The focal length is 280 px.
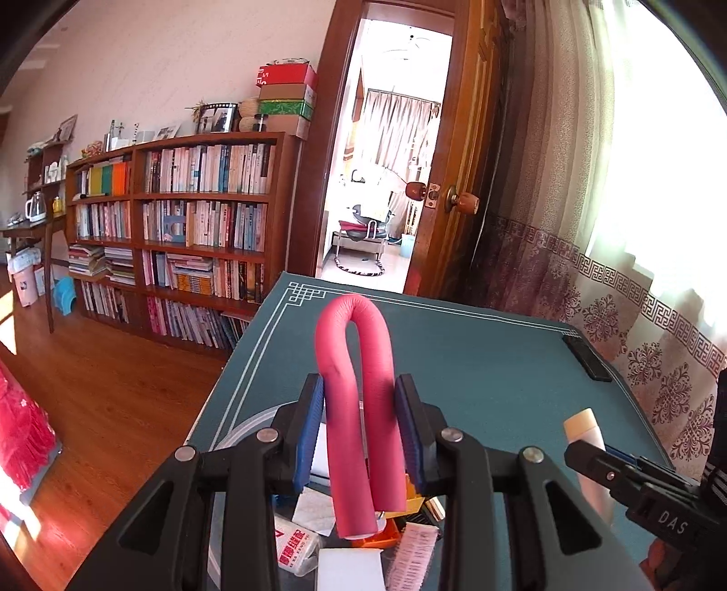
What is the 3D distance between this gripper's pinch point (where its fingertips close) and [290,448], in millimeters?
61

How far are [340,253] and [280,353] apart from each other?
9.888ft

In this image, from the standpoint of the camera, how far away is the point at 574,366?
44.2cm

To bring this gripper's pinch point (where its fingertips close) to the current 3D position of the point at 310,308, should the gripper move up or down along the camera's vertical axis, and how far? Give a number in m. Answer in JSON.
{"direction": "up", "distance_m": 0.040}

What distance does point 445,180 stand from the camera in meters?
0.554

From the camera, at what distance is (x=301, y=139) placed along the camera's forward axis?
1.013m

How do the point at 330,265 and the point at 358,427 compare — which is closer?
the point at 358,427

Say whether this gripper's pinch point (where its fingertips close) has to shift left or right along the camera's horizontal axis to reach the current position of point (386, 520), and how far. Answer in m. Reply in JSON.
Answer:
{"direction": "right", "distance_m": 0.023}

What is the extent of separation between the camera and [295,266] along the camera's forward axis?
52.43 inches

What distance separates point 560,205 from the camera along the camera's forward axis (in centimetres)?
57.8

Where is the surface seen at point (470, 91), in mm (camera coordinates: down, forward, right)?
(-553, 497, 285)

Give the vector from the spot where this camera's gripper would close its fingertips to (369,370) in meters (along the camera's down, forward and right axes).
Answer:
(-0.008, -0.008, 0.005)

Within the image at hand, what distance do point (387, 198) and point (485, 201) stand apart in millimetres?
3071

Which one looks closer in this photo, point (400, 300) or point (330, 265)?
point (400, 300)

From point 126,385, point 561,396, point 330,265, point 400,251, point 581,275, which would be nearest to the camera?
point 561,396

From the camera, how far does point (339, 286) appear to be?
566 millimetres

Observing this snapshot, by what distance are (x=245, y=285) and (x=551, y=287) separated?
1206 mm

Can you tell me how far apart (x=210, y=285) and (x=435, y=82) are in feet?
13.508

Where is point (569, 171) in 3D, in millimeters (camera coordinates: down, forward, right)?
(-385, 530, 581)

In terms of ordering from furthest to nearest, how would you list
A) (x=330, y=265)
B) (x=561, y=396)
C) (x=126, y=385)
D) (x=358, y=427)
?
(x=330, y=265), (x=126, y=385), (x=561, y=396), (x=358, y=427)

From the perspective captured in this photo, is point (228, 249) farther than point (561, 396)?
Yes

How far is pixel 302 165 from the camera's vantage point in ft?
3.653

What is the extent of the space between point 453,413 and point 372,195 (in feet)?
12.516

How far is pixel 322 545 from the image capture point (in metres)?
0.144

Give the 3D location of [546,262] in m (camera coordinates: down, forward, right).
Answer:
(-0.138, 0.653, 0.536)

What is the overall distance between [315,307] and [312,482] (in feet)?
1.027

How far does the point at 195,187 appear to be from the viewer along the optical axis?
40.01 inches
